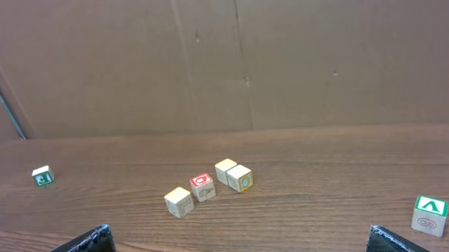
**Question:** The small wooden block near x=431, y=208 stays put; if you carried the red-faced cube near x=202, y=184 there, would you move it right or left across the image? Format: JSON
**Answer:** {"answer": "right"}

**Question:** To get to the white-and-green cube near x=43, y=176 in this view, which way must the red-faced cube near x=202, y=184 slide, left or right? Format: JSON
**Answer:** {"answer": "left"}

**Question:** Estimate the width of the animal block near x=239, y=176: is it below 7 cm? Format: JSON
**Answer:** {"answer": true}

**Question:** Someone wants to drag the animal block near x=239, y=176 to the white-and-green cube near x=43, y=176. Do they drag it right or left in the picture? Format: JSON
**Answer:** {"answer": "left"}

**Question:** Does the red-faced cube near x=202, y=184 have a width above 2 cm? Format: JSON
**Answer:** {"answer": true}

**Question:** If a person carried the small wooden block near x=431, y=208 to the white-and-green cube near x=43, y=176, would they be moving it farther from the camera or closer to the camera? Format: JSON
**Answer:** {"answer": "farther"}

